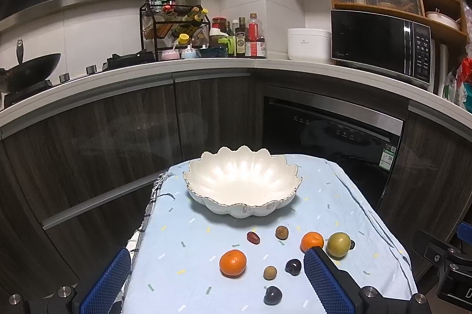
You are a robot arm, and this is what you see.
1. After rotating the image 180 degrees, does the tangerine at [232, 261] appear to the left of the green-yellow fruit at [338, 247]?
No.
2. If the green-yellow fruit at [338, 247] were nudged slightly to the left in the image, would the gap between it and the tangerine at [232, 261] in the photo shrink?
Yes.
